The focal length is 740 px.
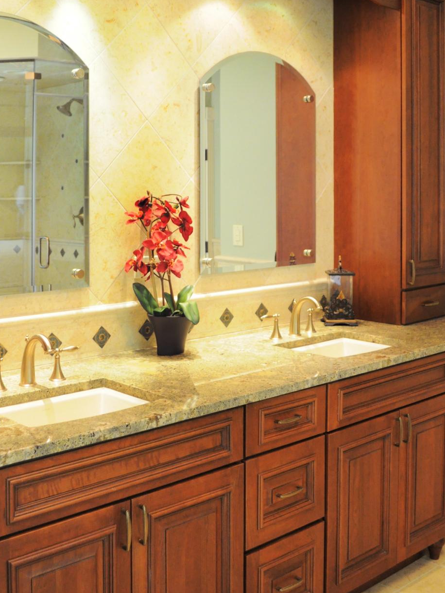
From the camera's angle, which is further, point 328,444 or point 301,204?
point 301,204

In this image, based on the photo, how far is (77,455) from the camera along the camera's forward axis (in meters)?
1.76

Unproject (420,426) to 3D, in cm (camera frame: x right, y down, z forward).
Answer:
(74, 49, 284)

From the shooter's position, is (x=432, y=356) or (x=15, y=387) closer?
(x=15, y=387)

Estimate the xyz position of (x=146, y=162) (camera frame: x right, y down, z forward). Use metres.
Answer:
(-0.27, -0.48, 2.65)

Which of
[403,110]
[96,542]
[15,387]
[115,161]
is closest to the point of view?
[96,542]

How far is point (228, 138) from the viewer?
114 inches

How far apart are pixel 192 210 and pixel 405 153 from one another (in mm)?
1001

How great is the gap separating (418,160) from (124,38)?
1.42m

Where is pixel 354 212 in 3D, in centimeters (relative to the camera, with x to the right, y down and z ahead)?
(59, -38, 336)

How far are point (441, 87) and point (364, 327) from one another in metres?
1.15

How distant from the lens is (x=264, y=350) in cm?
271

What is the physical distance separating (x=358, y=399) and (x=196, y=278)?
2.55ft

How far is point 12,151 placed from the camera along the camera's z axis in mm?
2264

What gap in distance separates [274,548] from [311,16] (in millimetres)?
2202

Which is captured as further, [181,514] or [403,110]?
[403,110]

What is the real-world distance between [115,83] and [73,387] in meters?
1.06

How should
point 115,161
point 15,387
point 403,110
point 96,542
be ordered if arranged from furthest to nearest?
point 403,110 > point 115,161 > point 15,387 > point 96,542

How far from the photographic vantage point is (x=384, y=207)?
3.26 metres

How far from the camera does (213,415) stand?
2065mm

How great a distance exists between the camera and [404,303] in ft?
10.6

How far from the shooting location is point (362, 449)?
257cm

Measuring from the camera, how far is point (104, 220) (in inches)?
100
